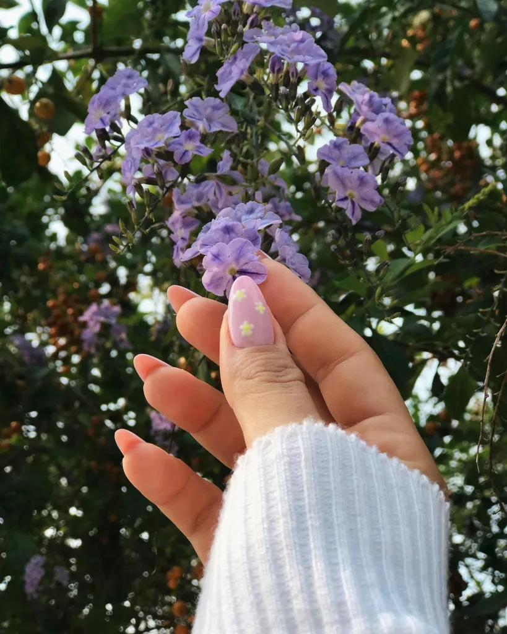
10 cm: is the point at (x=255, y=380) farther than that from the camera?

Yes

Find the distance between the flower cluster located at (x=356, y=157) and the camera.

28.9 cm

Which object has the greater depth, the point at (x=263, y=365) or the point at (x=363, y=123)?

The point at (x=363, y=123)

